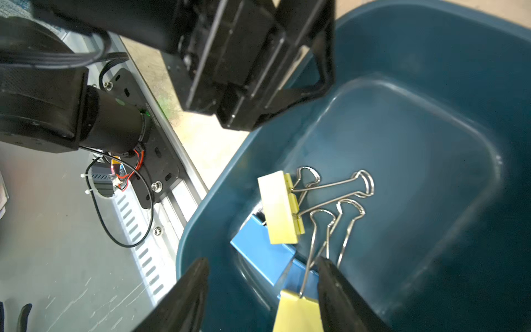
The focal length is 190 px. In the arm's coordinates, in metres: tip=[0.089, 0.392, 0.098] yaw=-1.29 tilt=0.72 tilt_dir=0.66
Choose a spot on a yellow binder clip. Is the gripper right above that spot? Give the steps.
Yellow binder clip: at (280, 213)
Where the gripper would land: (289, 244)
Gap right in the picture ≈ -0.002 m
Gap up in the picture ≈ 0.026 m
Picture right, in the arm's axes = (cos(yaw), sin(yaw)) = (cos(-1.29), sin(-1.29)) = (0.277, -0.961)
Picture up, in the arm's axes = (-sin(yaw), cos(yaw)) = (0.961, 0.277)
Move = gap right × picture right + gap up × picture up = -0.002 × (0.277, -0.961) + 0.026 × (0.961, 0.277) = (0.024, 0.009) m
Target = tip + move = (0.089, 0.392) + (0.024, 0.009) = (0.113, 0.401) m
Length of the move = √(0.024² + 0.009²) = 0.026 m
Lined up (within 0.02 m)? 0.026 ≥ 0.02, so no
